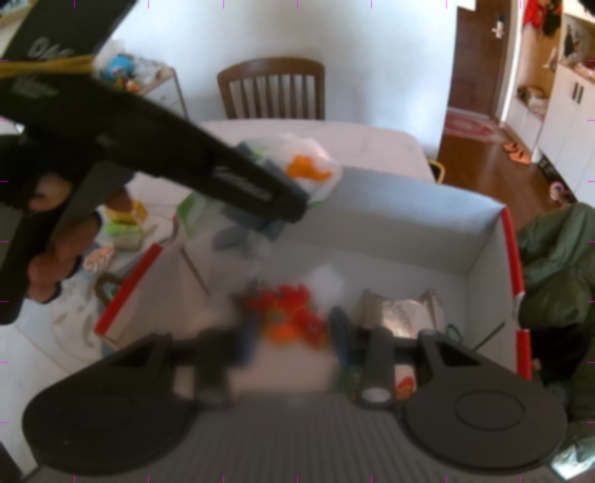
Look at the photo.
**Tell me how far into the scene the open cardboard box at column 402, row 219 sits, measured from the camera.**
25.0 centimeters

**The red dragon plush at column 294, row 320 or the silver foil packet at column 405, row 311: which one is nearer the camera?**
The red dragon plush

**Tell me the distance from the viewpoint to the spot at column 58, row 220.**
8.7 centimeters

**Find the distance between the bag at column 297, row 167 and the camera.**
17.1 centimeters

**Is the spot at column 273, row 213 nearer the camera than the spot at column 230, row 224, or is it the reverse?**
The spot at column 273, row 213

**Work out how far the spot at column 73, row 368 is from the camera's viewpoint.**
23.1 centimeters

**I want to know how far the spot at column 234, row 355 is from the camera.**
8.8 centimeters

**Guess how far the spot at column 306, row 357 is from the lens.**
23.4 centimeters

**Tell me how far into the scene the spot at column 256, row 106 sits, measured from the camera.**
109.6 centimeters

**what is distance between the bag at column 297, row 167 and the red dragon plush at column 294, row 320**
9.4 centimeters

